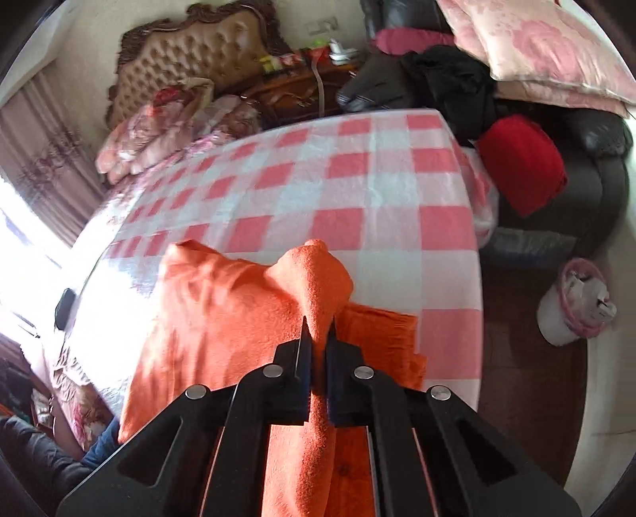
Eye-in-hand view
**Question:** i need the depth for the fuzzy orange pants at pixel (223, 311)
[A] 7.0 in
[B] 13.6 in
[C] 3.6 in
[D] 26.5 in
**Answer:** [A]

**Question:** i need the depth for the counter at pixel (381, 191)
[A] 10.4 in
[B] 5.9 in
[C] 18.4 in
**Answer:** [A]

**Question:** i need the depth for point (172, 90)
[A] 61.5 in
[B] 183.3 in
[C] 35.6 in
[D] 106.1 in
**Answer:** [C]

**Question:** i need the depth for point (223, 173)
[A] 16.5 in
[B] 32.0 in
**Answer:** [A]

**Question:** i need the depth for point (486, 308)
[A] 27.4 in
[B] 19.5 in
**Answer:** [A]

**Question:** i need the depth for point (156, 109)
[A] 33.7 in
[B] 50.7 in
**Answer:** [A]

